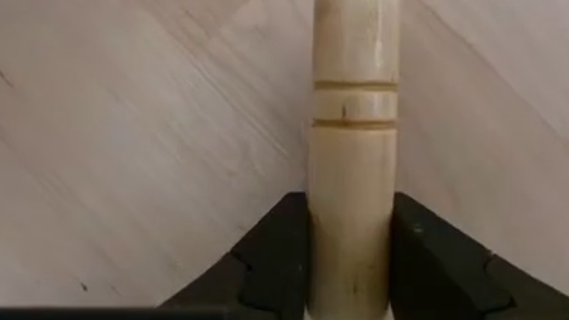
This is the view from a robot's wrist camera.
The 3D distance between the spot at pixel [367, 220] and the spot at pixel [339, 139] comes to 0.02 m.
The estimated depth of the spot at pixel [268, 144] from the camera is 0.11 m.
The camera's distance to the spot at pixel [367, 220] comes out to 0.10 m.
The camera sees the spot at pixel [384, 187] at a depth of 0.10 m.
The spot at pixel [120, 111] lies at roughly 0.11 m from the camera.
